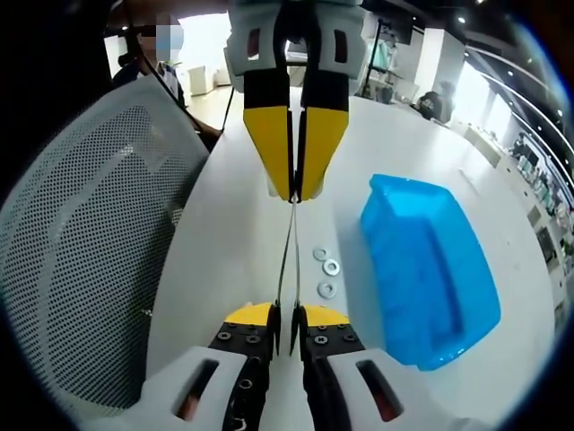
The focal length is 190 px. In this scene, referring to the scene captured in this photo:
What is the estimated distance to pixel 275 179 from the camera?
0.290 ft

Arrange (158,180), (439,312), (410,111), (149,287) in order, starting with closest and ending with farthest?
(439,312) < (149,287) < (158,180) < (410,111)

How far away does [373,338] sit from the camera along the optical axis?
0.384 feet

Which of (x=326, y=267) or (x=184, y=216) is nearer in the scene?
(x=326, y=267)

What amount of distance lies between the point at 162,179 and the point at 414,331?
10.95 inches

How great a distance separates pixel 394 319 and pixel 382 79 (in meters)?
2.418

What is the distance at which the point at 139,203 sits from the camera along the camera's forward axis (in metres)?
0.156

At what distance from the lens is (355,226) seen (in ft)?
0.618

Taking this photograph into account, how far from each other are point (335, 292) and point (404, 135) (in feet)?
1.510

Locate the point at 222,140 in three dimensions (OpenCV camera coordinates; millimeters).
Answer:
(-110, -132, 284)

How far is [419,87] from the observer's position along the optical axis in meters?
2.133

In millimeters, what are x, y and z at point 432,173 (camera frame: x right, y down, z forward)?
(282, -90, 286)

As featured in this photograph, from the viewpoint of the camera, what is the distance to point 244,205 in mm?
195

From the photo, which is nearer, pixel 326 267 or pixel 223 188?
pixel 326 267

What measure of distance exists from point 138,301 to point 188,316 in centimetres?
7.1

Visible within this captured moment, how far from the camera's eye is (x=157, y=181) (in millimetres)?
178

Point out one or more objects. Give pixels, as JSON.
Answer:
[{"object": "thin metal tweezers", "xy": [284, 260]}]

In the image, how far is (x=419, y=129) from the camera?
467 millimetres
